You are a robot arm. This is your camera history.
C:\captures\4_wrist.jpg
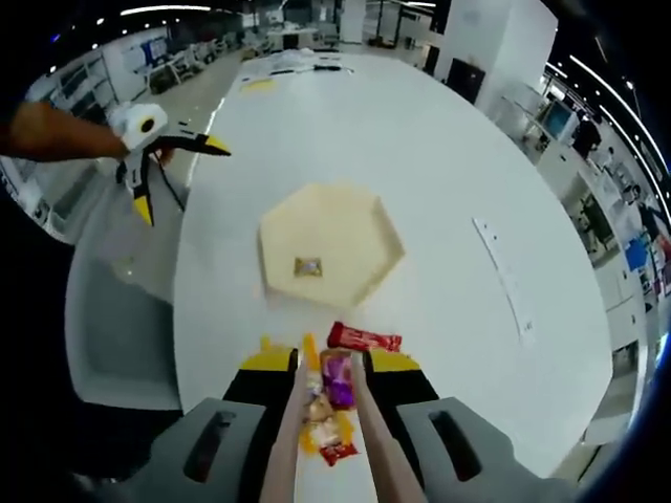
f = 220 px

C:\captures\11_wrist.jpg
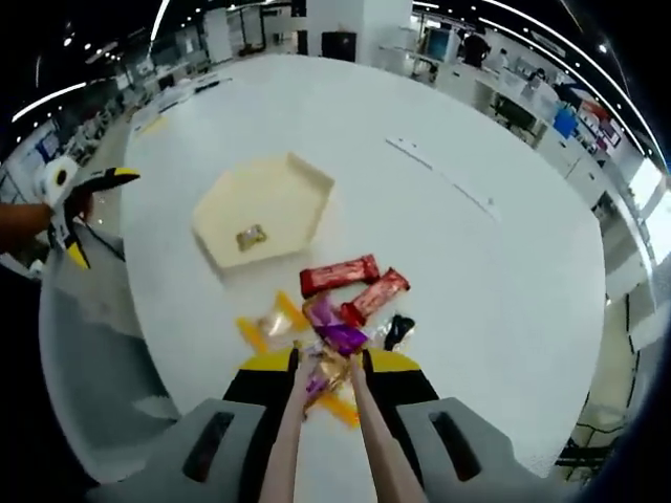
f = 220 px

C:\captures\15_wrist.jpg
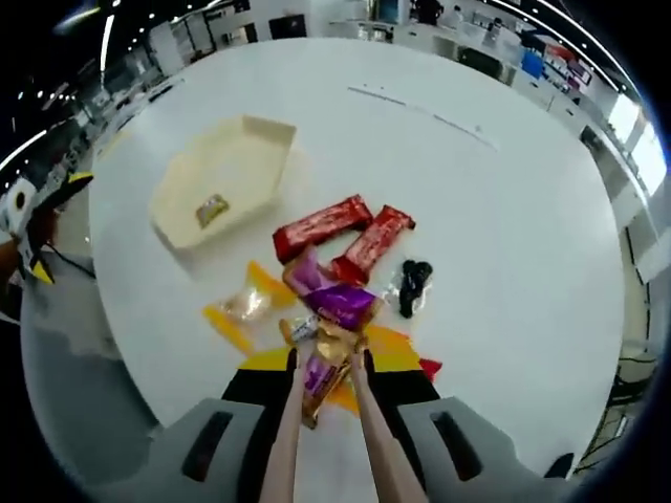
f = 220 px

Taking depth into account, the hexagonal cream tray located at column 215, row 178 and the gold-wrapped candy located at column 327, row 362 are 26 cm apart.
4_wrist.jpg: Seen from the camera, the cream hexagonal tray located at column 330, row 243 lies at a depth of 35 cm.
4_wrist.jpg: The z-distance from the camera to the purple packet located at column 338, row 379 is 24 cm.
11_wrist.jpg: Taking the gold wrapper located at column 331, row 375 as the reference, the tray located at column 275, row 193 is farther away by 14 cm.
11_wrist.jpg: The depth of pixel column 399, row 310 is 25 cm.
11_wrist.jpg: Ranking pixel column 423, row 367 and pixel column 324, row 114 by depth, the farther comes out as pixel column 324, row 114.
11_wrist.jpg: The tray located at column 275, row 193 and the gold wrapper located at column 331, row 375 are 28 cm apart.
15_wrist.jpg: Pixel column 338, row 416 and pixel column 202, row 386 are 13 cm apart.
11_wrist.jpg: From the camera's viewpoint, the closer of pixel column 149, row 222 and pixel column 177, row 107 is pixel column 149, row 222.
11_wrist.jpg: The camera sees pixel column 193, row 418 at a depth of 4 cm.
